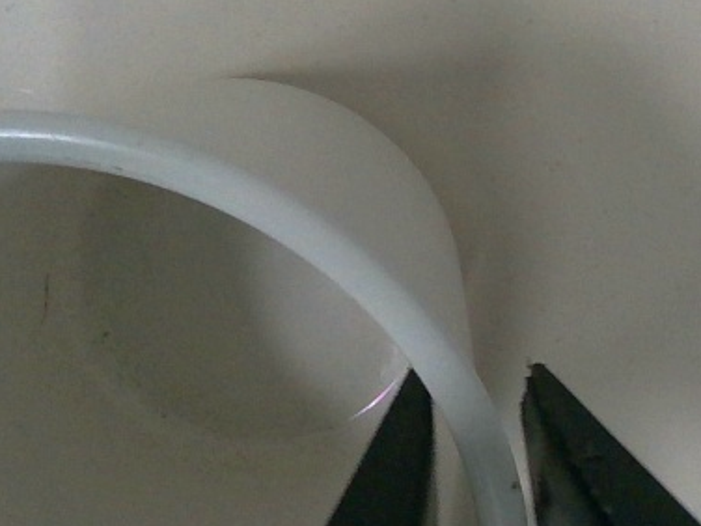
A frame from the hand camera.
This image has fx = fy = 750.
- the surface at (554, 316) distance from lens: 6.1 inches
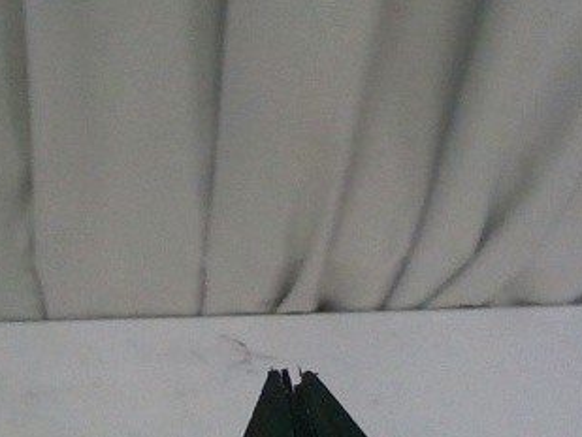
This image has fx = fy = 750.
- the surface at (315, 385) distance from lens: 3.7 inches
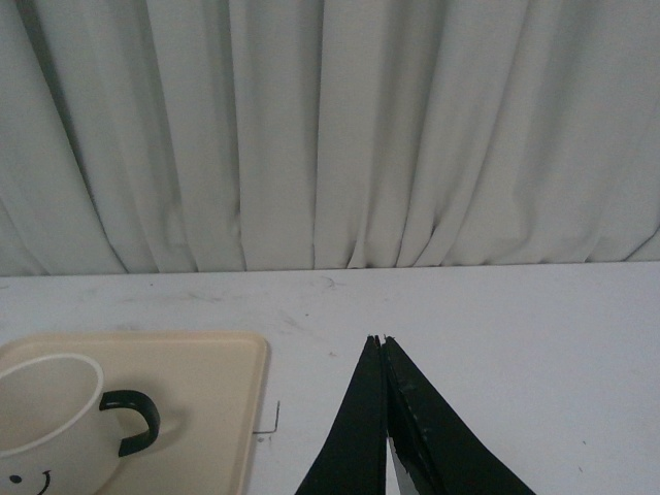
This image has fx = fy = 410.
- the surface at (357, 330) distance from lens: 20.2 inches
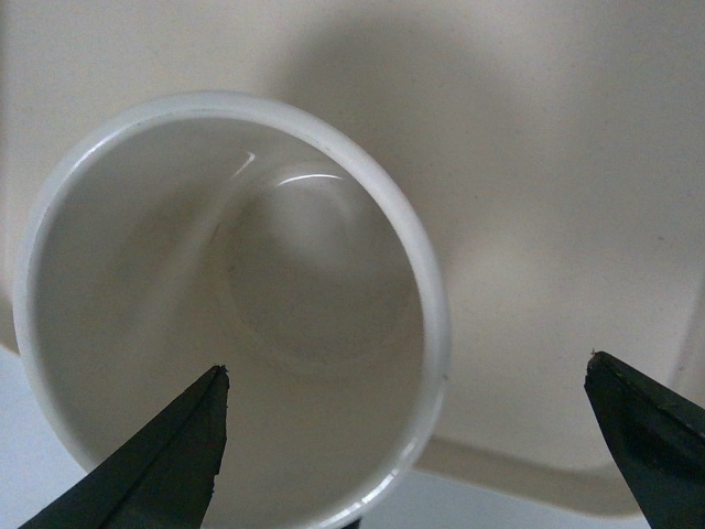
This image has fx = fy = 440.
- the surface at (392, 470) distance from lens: 3.4 inches
